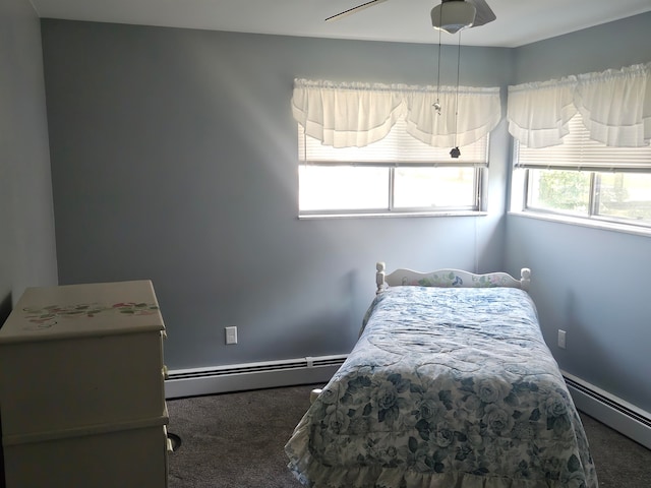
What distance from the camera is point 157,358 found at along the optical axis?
5.60 feet

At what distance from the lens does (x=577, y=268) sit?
3.62m

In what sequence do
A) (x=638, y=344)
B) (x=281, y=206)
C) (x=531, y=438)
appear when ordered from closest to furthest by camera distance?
(x=531, y=438) < (x=638, y=344) < (x=281, y=206)

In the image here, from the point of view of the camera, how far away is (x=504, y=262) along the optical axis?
4.33 meters

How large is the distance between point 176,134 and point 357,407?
6.57 ft

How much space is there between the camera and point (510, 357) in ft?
8.65

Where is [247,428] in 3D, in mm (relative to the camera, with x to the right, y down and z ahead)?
(-436, 1035, 3350)

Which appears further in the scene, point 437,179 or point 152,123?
point 437,179

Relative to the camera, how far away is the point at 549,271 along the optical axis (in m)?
3.86

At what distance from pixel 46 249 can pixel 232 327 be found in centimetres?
124

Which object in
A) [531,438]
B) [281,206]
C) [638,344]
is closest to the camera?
[531,438]

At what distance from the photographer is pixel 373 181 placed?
160 inches

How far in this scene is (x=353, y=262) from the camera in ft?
13.2

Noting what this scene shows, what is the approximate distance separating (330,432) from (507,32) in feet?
8.36

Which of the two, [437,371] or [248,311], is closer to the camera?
[437,371]

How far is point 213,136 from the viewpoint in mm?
3637

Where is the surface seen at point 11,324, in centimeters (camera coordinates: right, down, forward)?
(-88, 23, 167)

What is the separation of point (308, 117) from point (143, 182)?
42.5 inches

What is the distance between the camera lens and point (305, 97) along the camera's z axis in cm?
371

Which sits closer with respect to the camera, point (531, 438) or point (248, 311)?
point (531, 438)

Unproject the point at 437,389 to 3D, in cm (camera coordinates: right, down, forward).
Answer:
(46, 60, 246)

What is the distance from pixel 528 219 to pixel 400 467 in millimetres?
2213

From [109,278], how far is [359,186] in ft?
5.58
